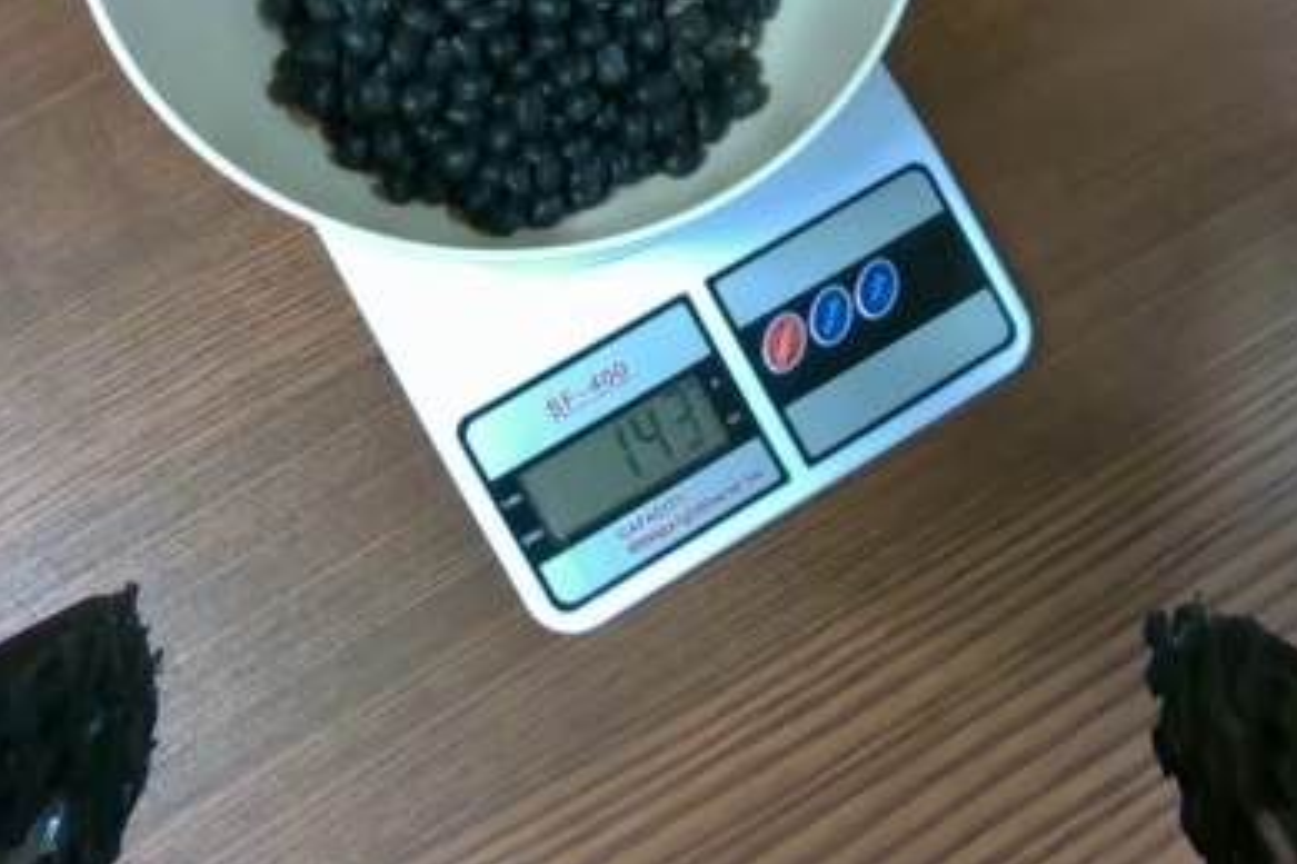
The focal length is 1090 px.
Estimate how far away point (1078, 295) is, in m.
0.310
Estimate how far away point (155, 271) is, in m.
0.291
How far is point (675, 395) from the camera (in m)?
0.278
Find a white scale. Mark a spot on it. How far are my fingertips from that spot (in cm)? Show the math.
Where the fingertips would meet: pixel (669, 663), depth ≈ 9.5 cm
White scale: pixel (658, 391), depth ≈ 27.6 cm
Ahead = object depth - fingertip depth = 27.6 - 9.5 = 18.1 cm
Right of the fingertips ≈ -0.5 cm
Down from the fingertips ≈ -0.5 cm
Straight-line distance = √(ahead² + right² + down²) = √(18.1² + (-0.5)² + (-0.5)²) = 18.1 cm
